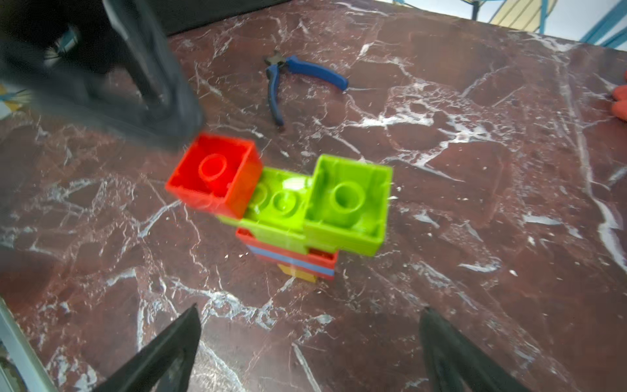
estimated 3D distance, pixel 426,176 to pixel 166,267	0.31 m
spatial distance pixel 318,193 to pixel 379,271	0.15 m
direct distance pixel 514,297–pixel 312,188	0.23 m
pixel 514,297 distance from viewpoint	0.20 m
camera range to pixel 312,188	0.09 m
